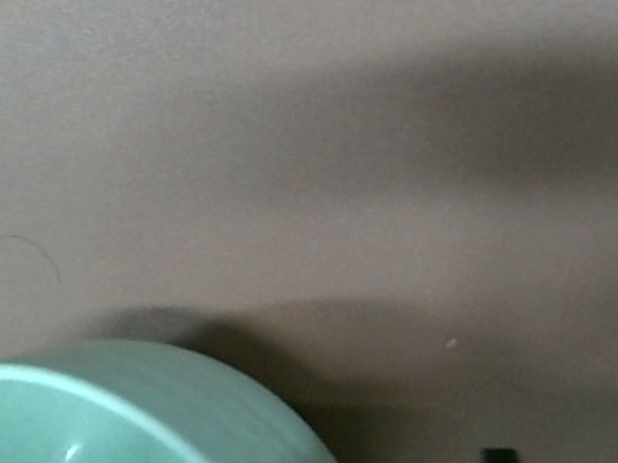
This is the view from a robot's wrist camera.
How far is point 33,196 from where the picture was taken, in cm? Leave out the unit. 22.4
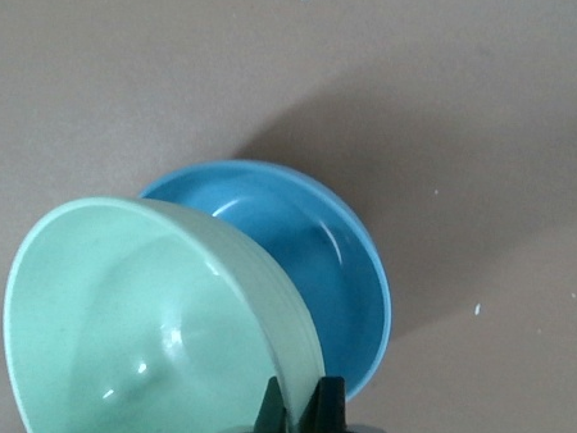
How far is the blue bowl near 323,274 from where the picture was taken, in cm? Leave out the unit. 24.7
